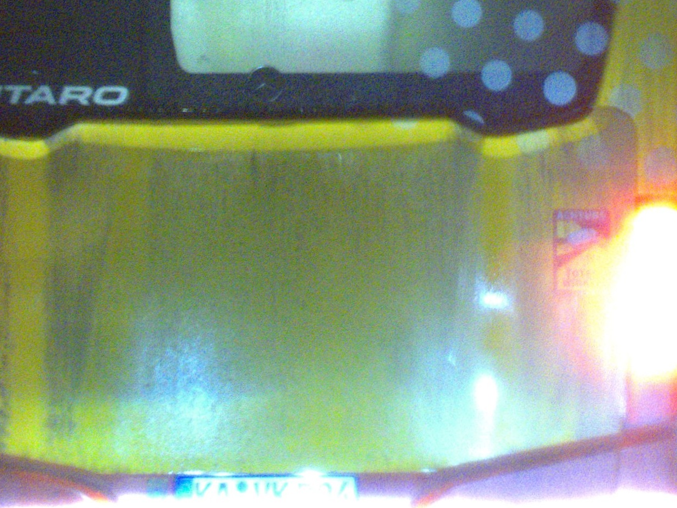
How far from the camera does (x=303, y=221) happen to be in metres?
5.36

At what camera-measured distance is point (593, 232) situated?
17.7ft

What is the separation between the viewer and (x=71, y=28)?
213 inches

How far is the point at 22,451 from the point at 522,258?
5.04 feet

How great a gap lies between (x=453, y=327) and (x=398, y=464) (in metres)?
0.42

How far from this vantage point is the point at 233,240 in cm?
537

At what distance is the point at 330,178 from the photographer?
212 inches

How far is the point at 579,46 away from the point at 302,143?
841 millimetres

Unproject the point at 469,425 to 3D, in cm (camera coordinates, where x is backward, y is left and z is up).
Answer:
(-538, -38, -49)

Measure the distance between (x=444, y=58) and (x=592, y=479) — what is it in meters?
1.28

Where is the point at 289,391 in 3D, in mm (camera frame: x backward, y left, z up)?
(-5378, 139, -391)

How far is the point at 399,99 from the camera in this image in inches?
211

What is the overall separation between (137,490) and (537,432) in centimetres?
117

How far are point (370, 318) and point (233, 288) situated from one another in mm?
402

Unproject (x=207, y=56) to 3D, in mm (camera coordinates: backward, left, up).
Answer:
(-5359, 373, 558)

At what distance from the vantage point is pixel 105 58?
5.35m

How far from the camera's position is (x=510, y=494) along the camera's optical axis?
5389 mm

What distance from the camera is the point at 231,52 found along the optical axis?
17.7 feet
